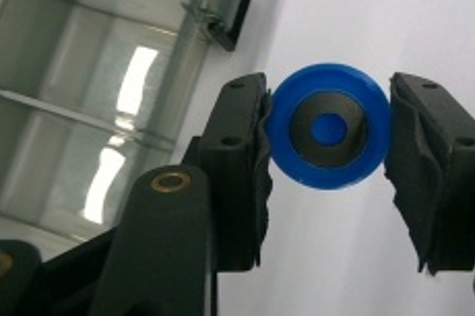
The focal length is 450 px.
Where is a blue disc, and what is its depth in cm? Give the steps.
Location: (331, 79)
Opposite edges: (328, 65), (328, 188)
Span in pixels = 188 − 65 = 123 px
Actual span ≈ 2.7 cm
Depth = focal length × actual span ÷ span in pixels = 450 × 2.7 ÷ 123 = 9.9 cm
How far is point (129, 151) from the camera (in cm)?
18.8
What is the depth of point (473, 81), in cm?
19.1
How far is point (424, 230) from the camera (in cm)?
8.2
